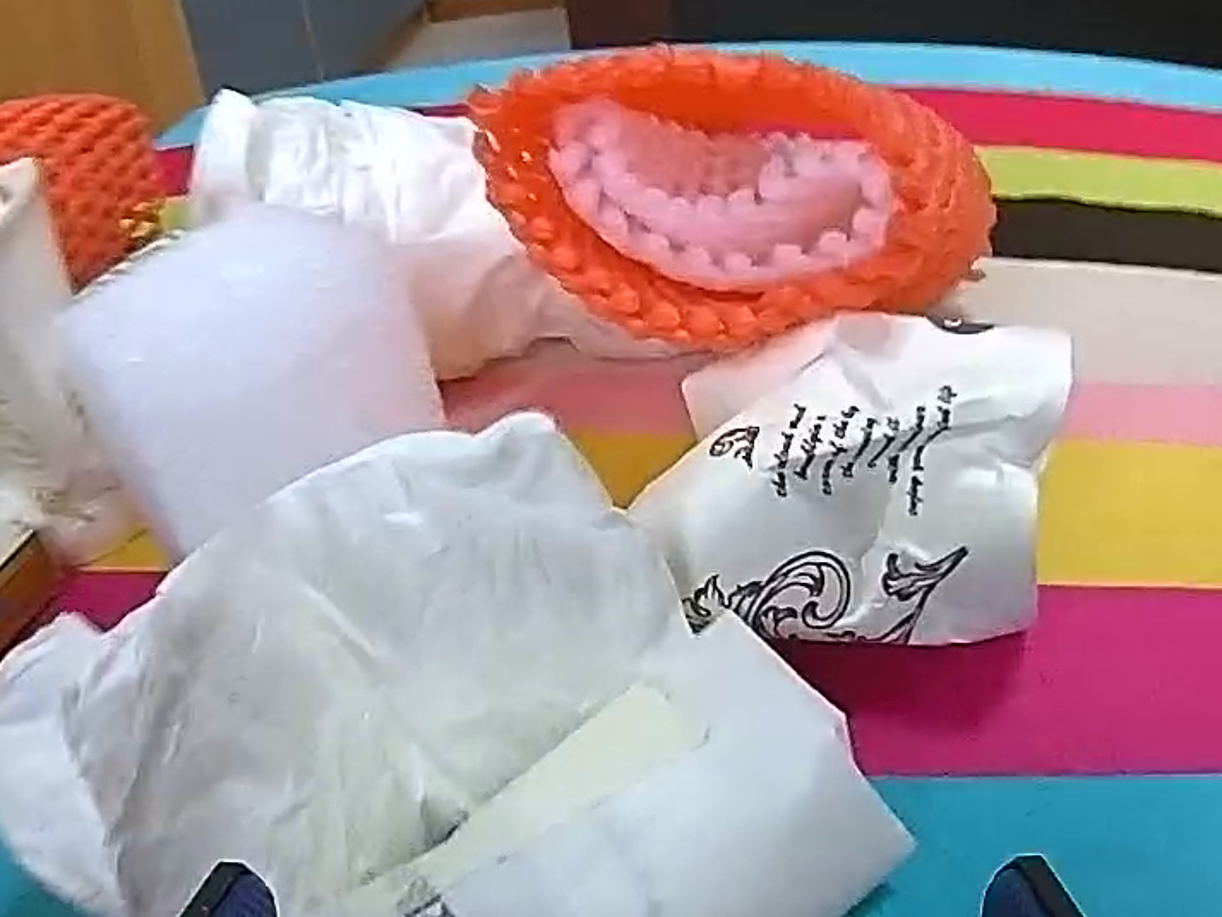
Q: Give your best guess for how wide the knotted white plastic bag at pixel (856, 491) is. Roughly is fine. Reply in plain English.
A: For the knotted white plastic bag at pixel (856, 491), the width is 53 millimetres.
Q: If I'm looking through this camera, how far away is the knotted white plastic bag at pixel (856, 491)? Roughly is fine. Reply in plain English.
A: The z-distance from the camera to the knotted white plastic bag at pixel (856, 491) is 146 millimetres.
